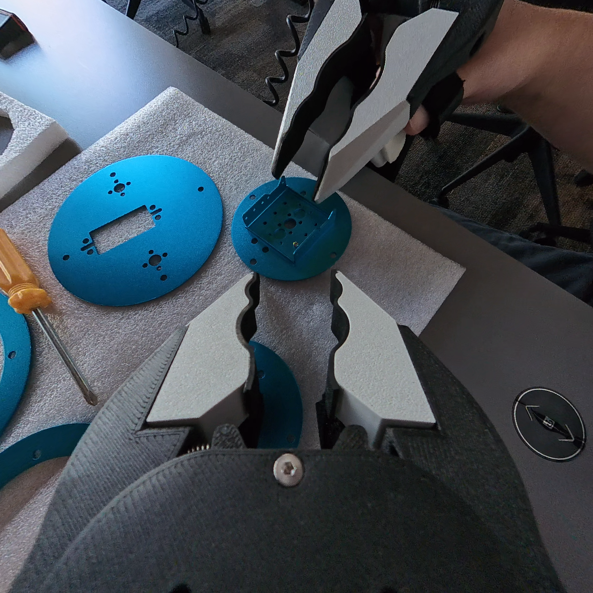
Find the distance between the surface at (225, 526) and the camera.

Approx. 1.7 in

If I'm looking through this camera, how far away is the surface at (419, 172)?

Approx. 41.5 in

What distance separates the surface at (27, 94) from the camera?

Approx. 8.9 in

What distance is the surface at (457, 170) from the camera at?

Approx. 41.3 in

